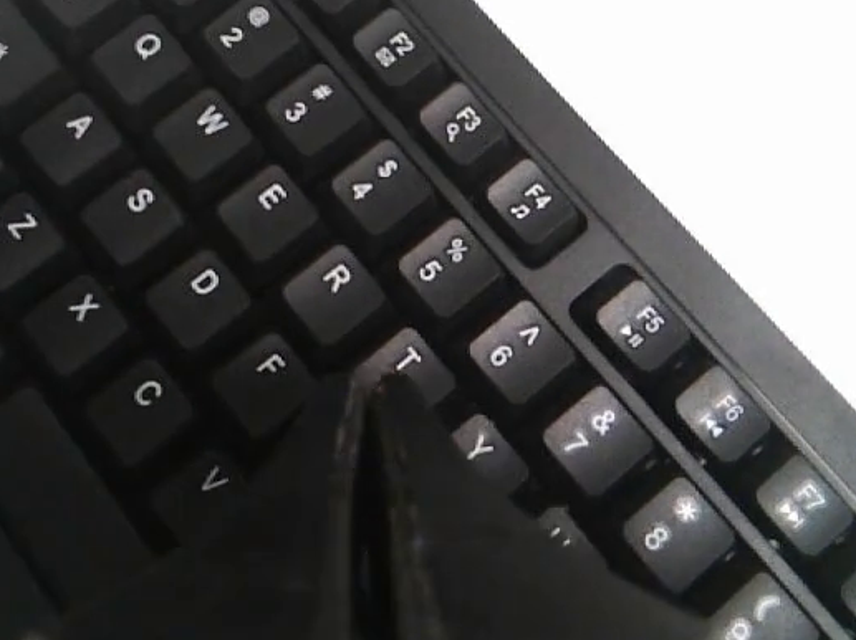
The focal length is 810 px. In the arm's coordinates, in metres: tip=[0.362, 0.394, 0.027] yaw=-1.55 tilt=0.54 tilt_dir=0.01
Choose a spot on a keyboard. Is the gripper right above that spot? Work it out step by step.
Keyboard: pixel (186, 151)
Where the gripper would land: (359, 467)
Offset right in the image ≈ -0.032 m
Offset up in the image ≈ 0.056 m
Image right, in the arm's axes = (cos(yaw), sin(yaw)) = (cos(-1.55), sin(-1.55)) = (0.021, -1.000)
Image up, in the arm's axes = (-sin(yaw), cos(yaw)) = (1.000, 0.021)
Move = offset right · image right + offset up · image up = -0.032 · (0.021, -1.000) + 0.056 · (1.000, 0.021) = (0.055, 0.033) m
New position = tip + move = (0.362, 0.394) + (0.055, 0.033) = (0.417, 0.427) m
Length of the move = √(0.055² + 0.033²) = 0.064 m
Lined up (within 0.02 m)? 0.064 ≥ 0.02, so no
